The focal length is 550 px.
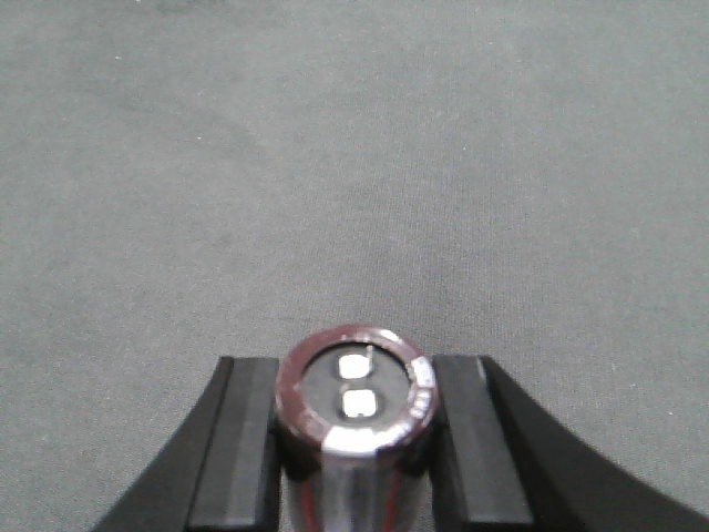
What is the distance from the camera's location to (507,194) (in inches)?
18.96

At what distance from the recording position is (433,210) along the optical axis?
47.5cm

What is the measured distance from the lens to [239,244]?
0.459 m

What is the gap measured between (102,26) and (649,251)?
0.630 metres

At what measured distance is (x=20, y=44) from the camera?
63.7 cm

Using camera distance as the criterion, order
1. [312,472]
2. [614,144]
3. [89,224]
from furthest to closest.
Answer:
[614,144] > [89,224] > [312,472]

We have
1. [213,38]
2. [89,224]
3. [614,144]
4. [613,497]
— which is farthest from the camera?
[213,38]

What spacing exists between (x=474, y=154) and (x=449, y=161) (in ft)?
0.083

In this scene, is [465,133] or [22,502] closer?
[22,502]

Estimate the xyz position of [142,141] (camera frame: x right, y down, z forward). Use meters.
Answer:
(-0.205, -0.104, 0.535)

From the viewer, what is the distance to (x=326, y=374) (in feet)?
0.319

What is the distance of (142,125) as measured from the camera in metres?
0.549

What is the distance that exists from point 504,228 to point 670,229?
13.3 cm

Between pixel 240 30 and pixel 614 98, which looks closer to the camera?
pixel 614 98

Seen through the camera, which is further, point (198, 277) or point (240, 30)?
point (240, 30)

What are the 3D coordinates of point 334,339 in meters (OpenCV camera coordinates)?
(-0.004, 0.017, 0.102)

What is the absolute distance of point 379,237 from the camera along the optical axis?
460 millimetres

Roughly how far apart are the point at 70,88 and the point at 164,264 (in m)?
0.271

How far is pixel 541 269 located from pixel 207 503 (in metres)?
0.400

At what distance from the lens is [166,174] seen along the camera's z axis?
19.99 inches

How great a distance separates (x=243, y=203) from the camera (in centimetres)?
48.6

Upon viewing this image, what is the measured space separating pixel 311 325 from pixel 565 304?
19.2 cm

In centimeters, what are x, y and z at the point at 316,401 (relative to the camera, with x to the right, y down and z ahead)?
(-0.6, 2.6, 9.3)
